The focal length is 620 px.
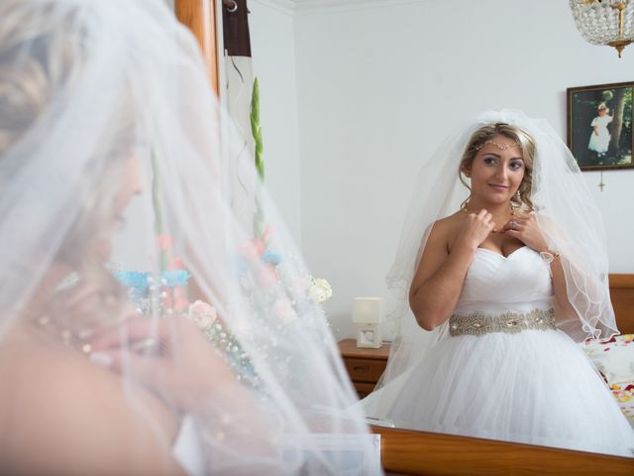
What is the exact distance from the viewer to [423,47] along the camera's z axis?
88.8 inches

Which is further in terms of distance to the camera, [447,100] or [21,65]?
[447,100]

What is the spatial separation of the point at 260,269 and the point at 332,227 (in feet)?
5.93

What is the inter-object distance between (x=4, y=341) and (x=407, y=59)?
1971 mm

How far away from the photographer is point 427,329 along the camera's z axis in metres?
1.37

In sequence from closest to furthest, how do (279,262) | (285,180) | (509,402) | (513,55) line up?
1. (279,262)
2. (509,402)
3. (513,55)
4. (285,180)

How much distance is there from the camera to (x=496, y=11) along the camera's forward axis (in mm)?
2133

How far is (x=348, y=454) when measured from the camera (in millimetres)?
779

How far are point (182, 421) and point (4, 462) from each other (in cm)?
14

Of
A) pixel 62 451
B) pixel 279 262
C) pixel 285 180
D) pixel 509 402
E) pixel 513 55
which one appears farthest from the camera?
pixel 285 180

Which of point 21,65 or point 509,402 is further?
point 509,402

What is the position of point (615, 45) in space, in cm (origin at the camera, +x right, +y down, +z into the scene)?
(80, -52, 165)

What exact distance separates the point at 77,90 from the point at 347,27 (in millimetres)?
2028

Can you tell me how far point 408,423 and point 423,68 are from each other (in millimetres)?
1452

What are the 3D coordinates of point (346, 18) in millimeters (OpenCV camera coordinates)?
(113, -850, 2383)

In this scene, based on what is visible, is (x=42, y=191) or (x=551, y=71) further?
(x=551, y=71)

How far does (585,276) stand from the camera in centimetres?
129

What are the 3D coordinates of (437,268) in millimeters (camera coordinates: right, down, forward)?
(275, 69, 1407)

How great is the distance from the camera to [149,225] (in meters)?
0.60

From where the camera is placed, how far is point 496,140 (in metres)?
1.36

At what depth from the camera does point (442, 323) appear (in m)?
1.44

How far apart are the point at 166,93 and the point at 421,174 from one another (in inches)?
42.0

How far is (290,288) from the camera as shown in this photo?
0.75 metres
